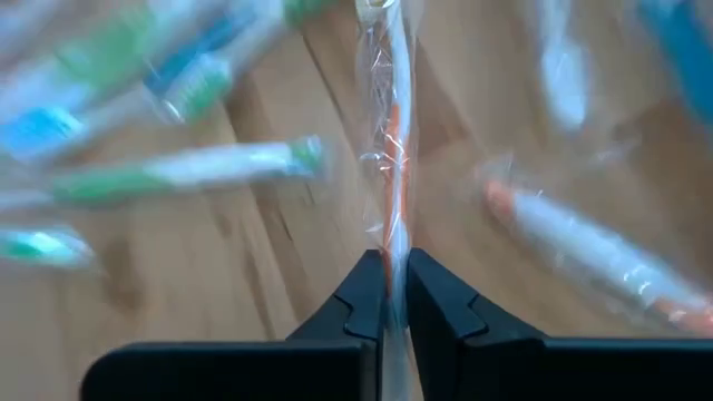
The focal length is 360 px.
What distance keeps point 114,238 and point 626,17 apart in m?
0.223

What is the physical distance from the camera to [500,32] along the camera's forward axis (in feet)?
0.476

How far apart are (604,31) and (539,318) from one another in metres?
0.111

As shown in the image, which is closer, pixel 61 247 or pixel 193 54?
pixel 61 247

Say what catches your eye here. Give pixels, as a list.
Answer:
- orange-handled toothbrush (391, 167)

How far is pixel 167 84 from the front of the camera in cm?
16.2

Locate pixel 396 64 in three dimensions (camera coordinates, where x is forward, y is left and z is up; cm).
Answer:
(14.9, -1.3, 5.7)

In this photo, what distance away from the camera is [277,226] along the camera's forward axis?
0.140 m

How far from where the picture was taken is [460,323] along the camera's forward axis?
6.3 centimetres

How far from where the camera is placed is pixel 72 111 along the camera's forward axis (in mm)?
164

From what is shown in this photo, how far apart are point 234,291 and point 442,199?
0.085 meters

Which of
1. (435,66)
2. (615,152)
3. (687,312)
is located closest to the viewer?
(687,312)

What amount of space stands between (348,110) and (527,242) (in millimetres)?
84

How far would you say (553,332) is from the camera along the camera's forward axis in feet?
0.379

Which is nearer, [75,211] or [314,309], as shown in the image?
[314,309]

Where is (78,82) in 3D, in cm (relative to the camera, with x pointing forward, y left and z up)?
(16.8, 13.4, 5.6)

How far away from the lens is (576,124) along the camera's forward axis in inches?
5.14

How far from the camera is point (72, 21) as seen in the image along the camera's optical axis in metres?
0.185
